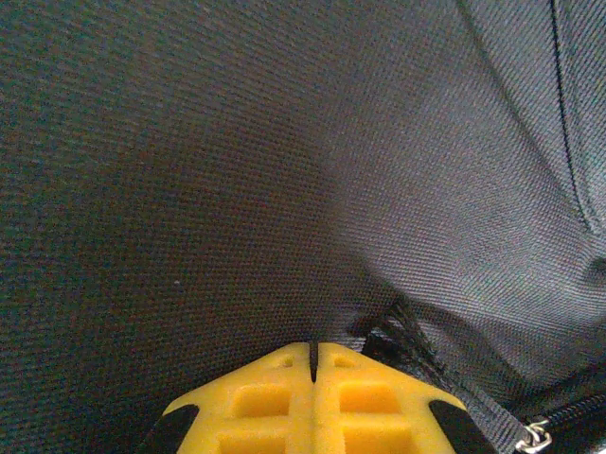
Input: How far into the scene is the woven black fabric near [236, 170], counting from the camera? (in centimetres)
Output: approximately 7.9 cm
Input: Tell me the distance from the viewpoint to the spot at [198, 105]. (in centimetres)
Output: approximately 7.4 cm
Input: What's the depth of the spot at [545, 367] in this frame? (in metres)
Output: approximately 0.126 m
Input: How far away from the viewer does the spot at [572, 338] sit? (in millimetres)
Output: approximately 129 mm
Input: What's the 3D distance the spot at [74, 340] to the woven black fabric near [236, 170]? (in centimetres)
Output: approximately 4.5 cm
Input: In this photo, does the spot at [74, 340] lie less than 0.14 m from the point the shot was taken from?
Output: yes
